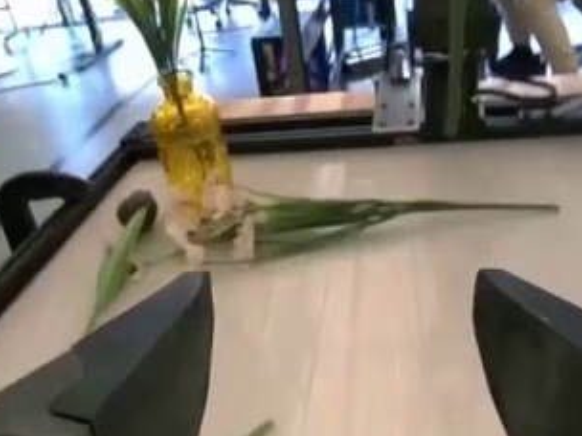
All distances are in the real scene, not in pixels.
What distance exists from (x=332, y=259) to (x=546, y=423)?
16.20 inches

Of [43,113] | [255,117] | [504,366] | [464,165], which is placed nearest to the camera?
[504,366]

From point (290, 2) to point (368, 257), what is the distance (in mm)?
1584

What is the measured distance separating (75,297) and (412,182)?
0.314 m

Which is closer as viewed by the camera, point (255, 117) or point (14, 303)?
point (14, 303)

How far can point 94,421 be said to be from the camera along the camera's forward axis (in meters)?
0.060

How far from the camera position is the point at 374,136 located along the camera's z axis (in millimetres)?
658

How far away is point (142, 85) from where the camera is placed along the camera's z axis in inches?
153.47

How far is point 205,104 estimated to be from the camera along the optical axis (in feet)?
1.862

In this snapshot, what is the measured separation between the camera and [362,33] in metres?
3.348

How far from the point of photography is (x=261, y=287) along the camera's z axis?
0.474 meters

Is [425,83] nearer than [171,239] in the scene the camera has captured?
No

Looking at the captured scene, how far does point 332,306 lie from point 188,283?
349 mm

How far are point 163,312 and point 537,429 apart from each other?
5.4 cm

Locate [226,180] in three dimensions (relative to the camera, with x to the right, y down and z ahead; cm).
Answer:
(-6.1, -3.6, 58.5)

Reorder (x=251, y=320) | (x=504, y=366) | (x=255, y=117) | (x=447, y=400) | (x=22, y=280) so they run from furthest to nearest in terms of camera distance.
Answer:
(x=255, y=117)
(x=22, y=280)
(x=251, y=320)
(x=447, y=400)
(x=504, y=366)

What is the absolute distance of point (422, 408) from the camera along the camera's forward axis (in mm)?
354

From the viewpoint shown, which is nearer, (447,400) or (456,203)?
(447,400)

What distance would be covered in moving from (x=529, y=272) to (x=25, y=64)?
482.3 cm

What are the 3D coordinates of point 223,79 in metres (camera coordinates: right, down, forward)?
(-0.405, -0.825, 3.646)

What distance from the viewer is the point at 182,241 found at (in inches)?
20.27

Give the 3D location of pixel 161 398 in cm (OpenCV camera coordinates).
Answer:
(-1.6, 2.3, 7.8)

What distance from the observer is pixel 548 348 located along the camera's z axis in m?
0.082
